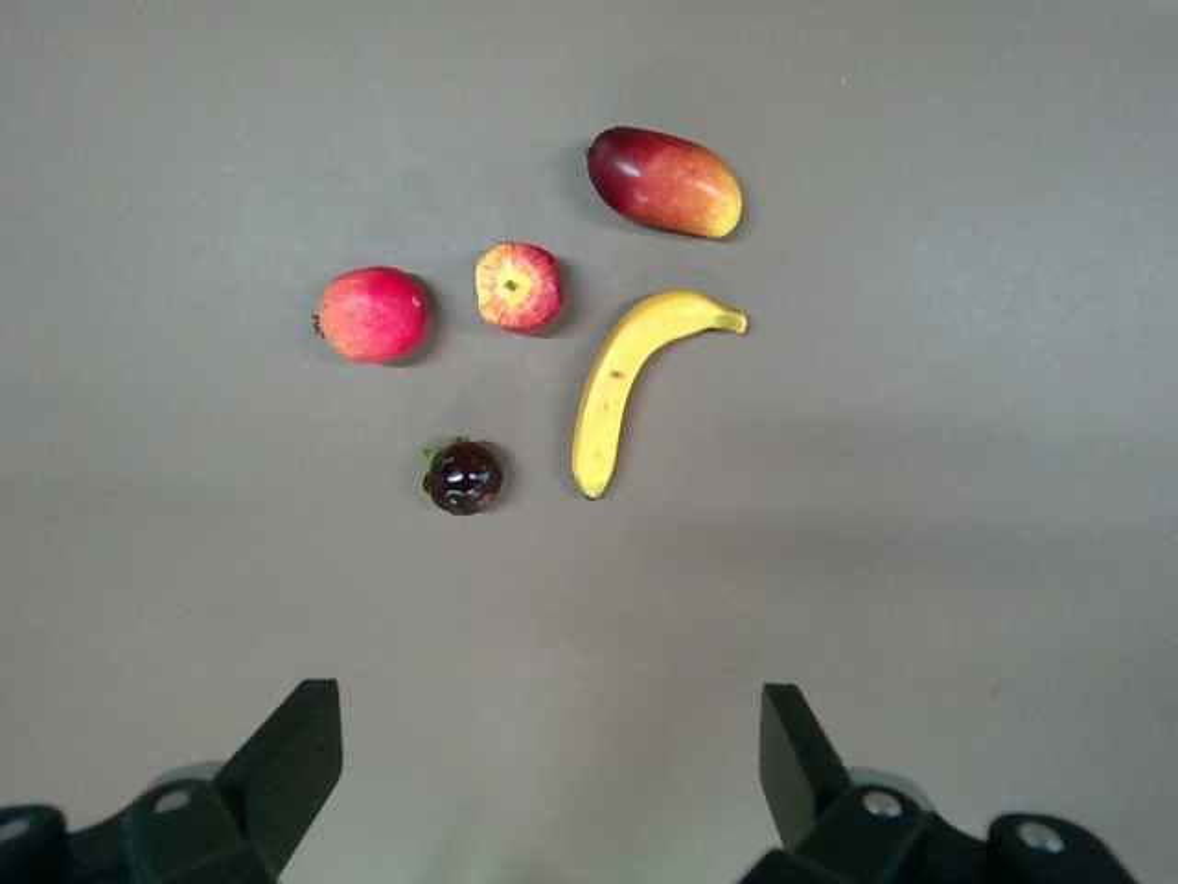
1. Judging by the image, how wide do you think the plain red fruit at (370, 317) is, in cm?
Probably around 7.9cm.
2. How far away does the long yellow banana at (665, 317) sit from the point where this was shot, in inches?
Roughly 21.7in from the viewpoint.
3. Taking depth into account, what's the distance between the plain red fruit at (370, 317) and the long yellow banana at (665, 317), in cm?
Estimated: 22.2cm.
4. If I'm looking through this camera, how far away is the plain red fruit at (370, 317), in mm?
It's roughly 529mm from the lens.
